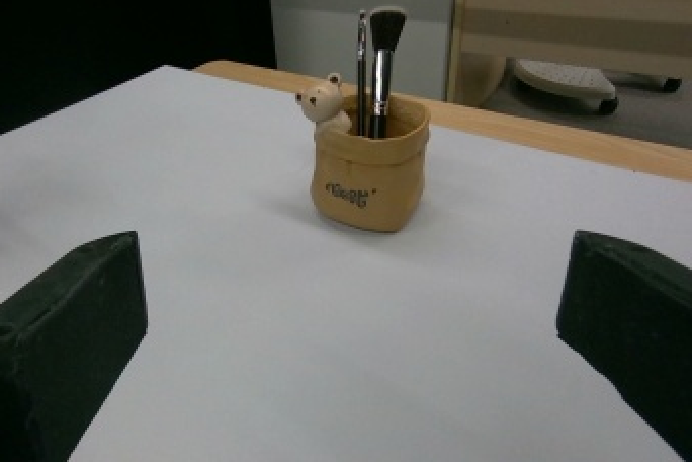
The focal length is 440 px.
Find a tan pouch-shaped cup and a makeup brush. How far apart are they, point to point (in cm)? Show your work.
Tan pouch-shaped cup: at (369, 171), depth ≈ 28.5 cm
Makeup brush: at (387, 17), depth ≈ 30.5 cm
Gap in the image plane ≈ 11.0 cm
Depth gap = 30.5 - 28.5 = 2.0 cm
Distance = √(gap in the image plane² + depth gap²) = √(11.0² + 2.0²) = 11.2 cm
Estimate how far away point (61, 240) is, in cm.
34.7
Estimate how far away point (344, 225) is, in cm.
33.0
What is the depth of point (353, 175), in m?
0.292
